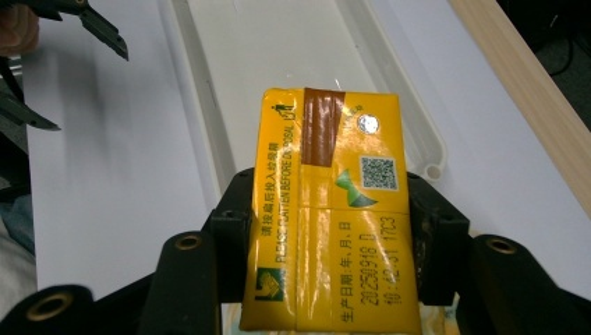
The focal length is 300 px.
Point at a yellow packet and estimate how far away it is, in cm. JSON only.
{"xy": [331, 277], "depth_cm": 7.3}
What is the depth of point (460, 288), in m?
0.072
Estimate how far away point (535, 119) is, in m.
0.353
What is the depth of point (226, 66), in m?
0.336
